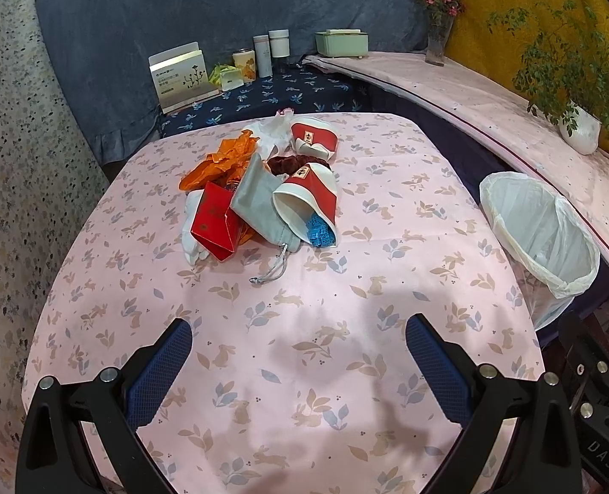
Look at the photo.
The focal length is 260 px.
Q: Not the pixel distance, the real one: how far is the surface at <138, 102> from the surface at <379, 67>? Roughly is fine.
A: 0.89 metres
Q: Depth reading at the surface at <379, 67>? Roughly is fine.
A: 0.73 metres
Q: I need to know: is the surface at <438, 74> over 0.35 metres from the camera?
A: Yes
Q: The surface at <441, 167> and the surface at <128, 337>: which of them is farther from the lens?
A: The surface at <441, 167>
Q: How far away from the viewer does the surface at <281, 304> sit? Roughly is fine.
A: 0.26 metres
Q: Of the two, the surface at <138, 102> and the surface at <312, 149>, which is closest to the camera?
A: The surface at <312, 149>
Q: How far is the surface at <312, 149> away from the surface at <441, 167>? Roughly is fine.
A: 0.22 metres
